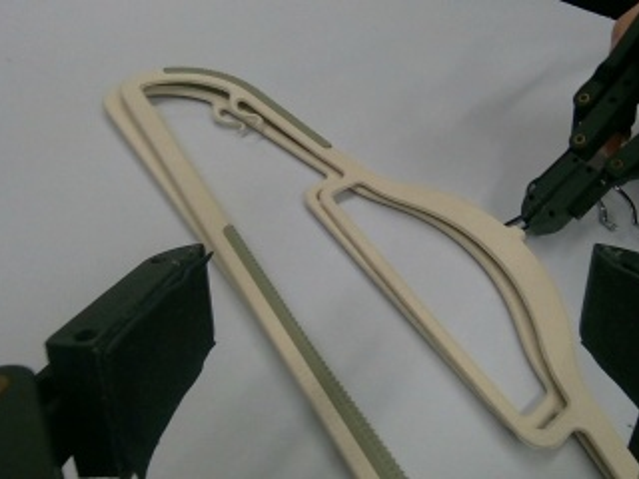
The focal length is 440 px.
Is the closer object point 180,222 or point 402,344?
point 402,344

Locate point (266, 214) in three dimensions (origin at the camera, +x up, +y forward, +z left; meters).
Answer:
(0.013, 0.225, 0.027)

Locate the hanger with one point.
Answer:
(408, 240)

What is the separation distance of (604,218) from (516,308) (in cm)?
9.5

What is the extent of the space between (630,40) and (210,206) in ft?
0.725

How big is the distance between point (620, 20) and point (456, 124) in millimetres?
103

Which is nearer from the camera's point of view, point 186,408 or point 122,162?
point 186,408

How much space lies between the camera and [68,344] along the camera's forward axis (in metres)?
0.063

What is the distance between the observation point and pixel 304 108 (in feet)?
0.931

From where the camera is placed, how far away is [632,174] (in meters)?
0.192

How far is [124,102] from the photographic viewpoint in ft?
0.882

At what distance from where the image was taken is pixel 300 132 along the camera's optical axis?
0.260 metres

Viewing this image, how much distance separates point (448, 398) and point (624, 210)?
0.167m

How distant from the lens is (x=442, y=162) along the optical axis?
25.8cm

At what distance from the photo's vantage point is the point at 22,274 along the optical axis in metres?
0.196

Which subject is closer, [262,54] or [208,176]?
[208,176]

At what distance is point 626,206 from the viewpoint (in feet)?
0.797

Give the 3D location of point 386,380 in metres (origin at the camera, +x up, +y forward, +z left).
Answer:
(-0.057, 0.173, -0.027)
